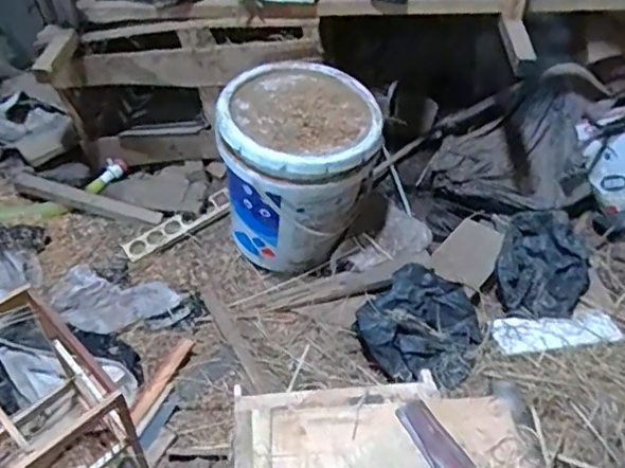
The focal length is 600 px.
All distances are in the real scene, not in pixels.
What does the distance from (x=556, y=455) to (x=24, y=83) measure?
170.7 cm

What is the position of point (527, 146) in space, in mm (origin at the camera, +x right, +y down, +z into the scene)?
(491, -200, 1381)

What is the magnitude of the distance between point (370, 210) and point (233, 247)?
15.08 inches

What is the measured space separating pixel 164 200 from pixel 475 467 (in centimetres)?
97.0

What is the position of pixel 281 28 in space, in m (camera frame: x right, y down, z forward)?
(-0.061, -0.403, 1.180)

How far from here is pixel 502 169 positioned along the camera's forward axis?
54.57 inches

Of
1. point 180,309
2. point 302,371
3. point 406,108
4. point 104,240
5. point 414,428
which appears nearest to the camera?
point 414,428

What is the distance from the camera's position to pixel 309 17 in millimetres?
1143

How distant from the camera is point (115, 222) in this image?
1363 mm

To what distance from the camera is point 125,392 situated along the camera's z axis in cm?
103.7

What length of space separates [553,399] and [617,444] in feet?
0.367

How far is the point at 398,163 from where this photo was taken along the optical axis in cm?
154.1

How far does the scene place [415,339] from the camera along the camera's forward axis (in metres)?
1.085

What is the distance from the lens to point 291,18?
114.7 centimetres

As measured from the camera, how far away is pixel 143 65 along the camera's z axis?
1224 millimetres

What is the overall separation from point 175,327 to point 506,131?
0.872 meters

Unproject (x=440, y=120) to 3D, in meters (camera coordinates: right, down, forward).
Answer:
(0.333, -0.297, 1.575)

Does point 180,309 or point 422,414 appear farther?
point 180,309

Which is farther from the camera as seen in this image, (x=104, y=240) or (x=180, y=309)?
(x=104, y=240)

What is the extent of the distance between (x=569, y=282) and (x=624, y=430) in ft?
0.978

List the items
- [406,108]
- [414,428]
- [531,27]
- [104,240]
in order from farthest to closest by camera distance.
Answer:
[531,27], [406,108], [104,240], [414,428]

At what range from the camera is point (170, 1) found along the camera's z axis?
1.175 meters

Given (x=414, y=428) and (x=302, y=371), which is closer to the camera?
(x=414, y=428)
